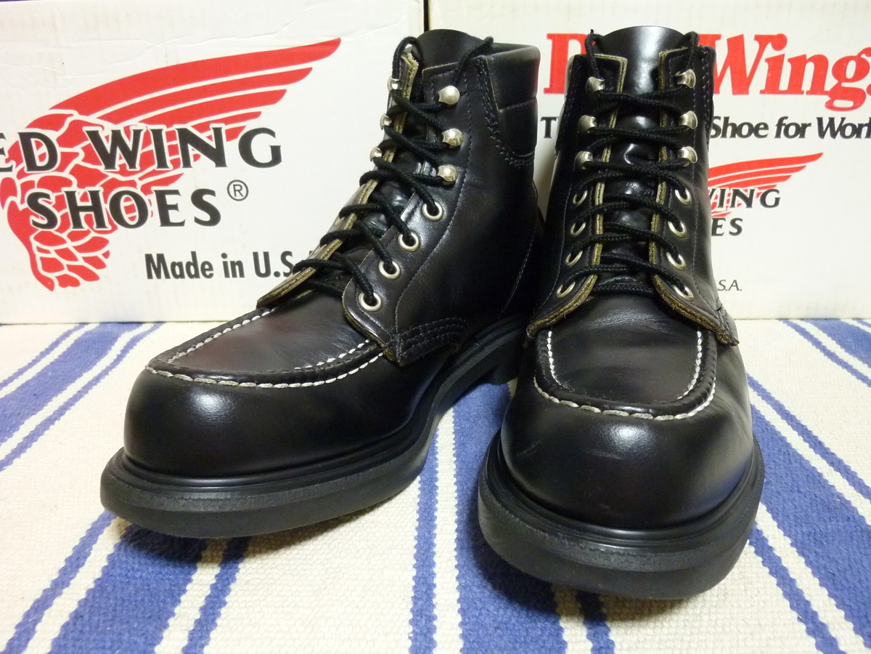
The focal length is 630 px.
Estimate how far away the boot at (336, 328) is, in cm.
32.0
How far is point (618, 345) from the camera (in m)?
0.254
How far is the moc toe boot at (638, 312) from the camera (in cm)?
31.1
